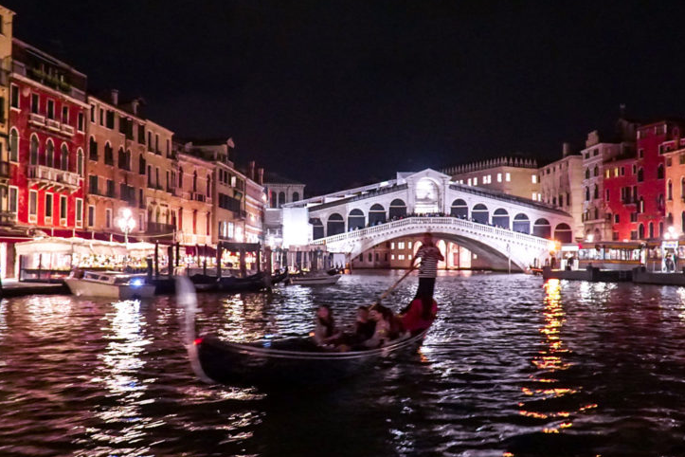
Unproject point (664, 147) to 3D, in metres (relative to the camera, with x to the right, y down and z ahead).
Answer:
(24.39, -6.12, 53.25)

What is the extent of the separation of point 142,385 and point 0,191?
24040mm

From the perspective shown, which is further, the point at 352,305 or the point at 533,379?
the point at 352,305

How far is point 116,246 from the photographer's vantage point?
31415mm

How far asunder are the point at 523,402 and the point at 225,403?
3.22 meters

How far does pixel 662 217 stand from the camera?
175 ft

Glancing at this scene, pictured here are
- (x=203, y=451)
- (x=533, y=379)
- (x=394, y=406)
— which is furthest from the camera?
(x=533, y=379)

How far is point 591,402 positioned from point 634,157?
180 feet

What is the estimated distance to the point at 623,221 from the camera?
192ft

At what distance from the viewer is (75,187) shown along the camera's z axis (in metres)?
34.2

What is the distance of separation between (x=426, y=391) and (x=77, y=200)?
30246 millimetres

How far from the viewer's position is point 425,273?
1127cm

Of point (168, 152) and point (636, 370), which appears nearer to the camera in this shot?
point (636, 370)

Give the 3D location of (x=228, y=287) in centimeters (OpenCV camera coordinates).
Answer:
(-512, 267, 3170)

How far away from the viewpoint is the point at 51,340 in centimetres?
1265

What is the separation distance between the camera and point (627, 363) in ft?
33.9

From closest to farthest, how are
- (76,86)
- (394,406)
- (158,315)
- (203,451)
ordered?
(203,451) → (394,406) → (158,315) → (76,86)

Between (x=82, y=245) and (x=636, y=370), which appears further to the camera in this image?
(x=82, y=245)

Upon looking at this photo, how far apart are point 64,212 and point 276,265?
2602 centimetres

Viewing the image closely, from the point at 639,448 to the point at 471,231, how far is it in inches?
2164

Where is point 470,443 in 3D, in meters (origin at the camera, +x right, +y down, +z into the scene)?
(1.09, 1.83, 5.98)

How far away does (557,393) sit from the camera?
318 inches

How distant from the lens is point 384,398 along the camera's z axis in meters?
7.87
